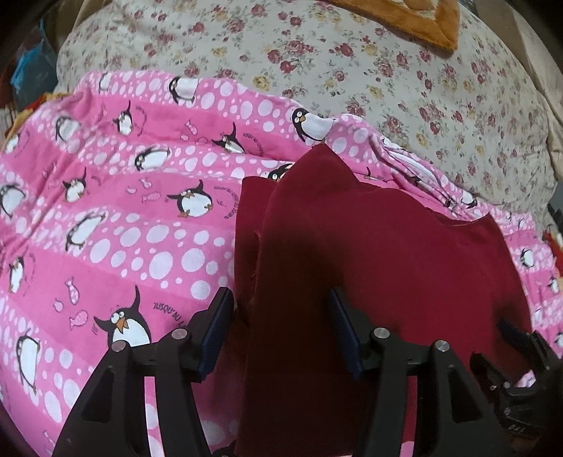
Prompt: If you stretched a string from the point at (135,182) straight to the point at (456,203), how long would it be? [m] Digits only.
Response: 0.462

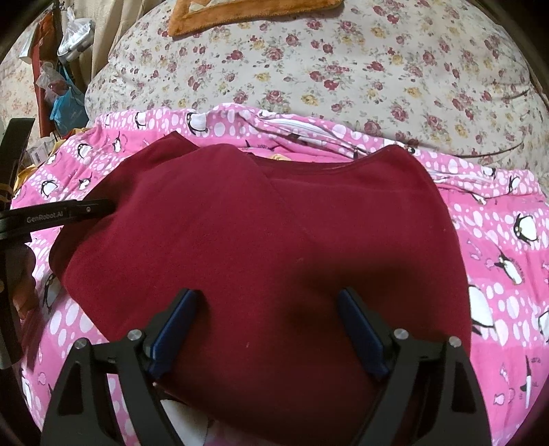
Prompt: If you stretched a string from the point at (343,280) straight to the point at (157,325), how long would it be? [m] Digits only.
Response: 0.102

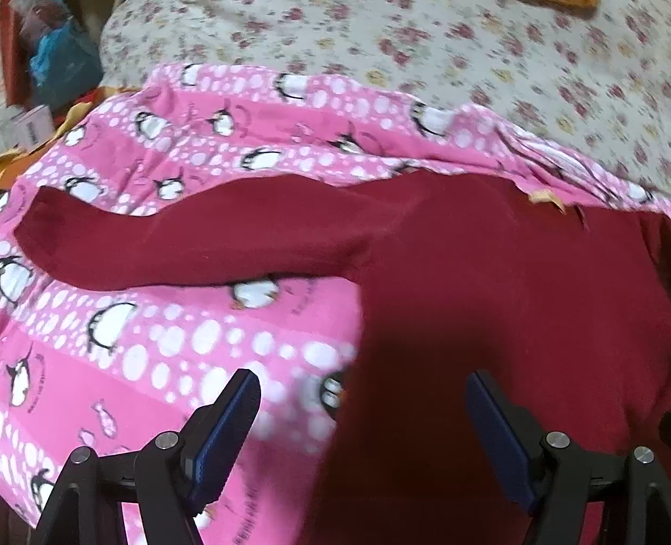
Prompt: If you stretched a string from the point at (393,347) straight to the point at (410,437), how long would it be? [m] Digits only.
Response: 0.048

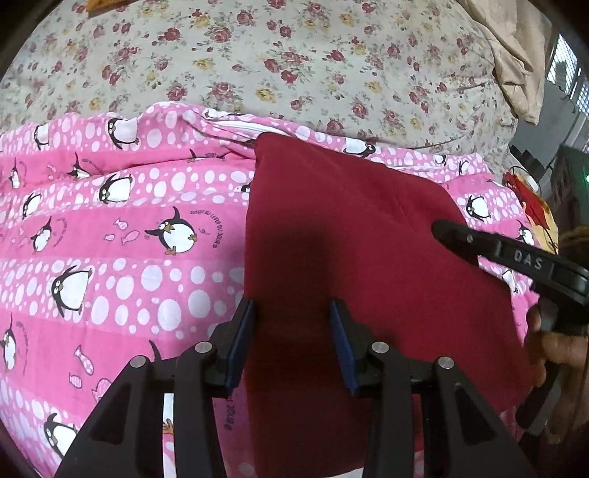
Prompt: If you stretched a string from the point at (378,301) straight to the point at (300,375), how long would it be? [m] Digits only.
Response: 0.062

